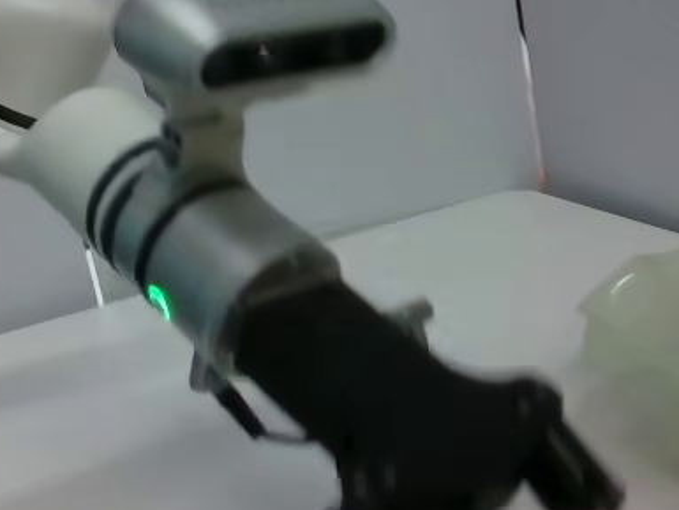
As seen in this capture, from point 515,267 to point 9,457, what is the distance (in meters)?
0.365

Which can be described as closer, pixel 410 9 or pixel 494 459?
pixel 494 459

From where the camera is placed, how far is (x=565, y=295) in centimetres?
69.6

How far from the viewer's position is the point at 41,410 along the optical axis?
66.0cm

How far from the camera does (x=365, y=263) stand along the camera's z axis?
0.825 meters

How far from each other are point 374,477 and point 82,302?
1.919 ft

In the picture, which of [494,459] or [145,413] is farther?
[145,413]

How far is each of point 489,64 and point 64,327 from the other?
1.381 ft

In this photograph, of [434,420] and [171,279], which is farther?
[171,279]

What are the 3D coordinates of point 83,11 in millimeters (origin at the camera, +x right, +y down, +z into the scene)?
(-112, -107, 460)

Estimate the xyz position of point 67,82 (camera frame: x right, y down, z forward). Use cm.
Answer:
(-11.9, -7.6, 46.0)

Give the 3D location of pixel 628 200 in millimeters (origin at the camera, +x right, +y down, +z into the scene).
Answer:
(226, -43, 846)

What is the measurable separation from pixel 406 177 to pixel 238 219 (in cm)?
54.6

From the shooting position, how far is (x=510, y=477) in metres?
0.324

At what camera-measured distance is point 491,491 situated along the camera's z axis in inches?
12.53

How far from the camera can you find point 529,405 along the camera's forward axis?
0.336 metres

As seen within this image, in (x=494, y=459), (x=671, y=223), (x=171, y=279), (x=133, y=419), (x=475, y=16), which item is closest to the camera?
(x=494, y=459)

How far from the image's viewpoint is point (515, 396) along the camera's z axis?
1.108 ft

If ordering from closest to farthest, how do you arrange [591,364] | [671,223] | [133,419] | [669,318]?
[591,364] → [669,318] → [133,419] → [671,223]

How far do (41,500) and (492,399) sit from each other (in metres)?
0.301

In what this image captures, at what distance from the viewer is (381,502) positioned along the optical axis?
31.6 cm

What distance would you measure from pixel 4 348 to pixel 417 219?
0.356 meters

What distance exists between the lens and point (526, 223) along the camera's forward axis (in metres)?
0.858
